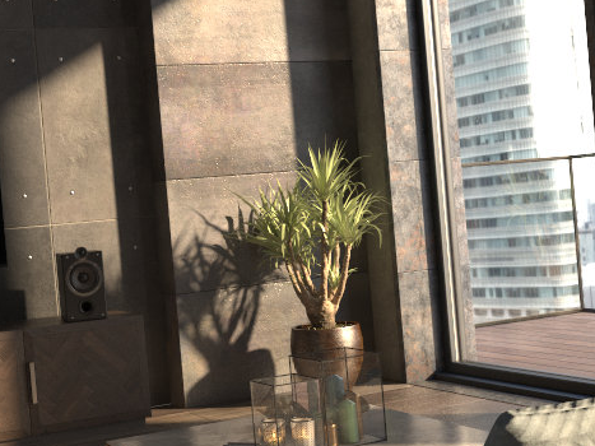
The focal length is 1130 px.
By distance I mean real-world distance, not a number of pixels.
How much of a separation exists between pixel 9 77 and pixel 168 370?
1.77 metres

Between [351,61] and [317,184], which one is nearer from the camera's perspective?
[317,184]

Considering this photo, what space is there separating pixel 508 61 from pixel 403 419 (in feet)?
8.49

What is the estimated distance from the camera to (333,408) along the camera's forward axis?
326 cm

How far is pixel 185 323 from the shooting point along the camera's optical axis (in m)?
5.89

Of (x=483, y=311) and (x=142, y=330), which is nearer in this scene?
(x=142, y=330)

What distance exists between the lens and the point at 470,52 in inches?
233

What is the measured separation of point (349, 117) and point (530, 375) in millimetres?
1755

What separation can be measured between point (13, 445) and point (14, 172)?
1403 millimetres

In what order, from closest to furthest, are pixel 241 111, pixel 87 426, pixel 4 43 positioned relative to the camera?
1. pixel 87 426
2. pixel 4 43
3. pixel 241 111

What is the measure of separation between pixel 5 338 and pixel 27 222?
794mm

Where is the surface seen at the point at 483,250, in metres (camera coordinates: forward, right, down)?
(5.97, 0.96, 0.14)

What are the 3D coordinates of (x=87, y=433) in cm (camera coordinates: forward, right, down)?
(531, -100, 101)

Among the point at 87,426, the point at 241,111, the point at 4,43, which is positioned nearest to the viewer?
the point at 87,426

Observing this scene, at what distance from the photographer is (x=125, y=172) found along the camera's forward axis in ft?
19.5

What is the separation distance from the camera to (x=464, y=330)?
6.17m

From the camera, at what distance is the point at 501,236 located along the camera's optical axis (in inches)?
230

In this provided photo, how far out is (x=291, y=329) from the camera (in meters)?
6.20

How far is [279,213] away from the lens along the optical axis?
5.60 m

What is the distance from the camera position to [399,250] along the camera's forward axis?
6150 millimetres

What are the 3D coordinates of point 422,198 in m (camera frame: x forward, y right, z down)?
(6.23, 0.68, -0.14)

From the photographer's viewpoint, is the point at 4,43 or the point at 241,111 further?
the point at 241,111

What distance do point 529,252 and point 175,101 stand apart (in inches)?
77.2
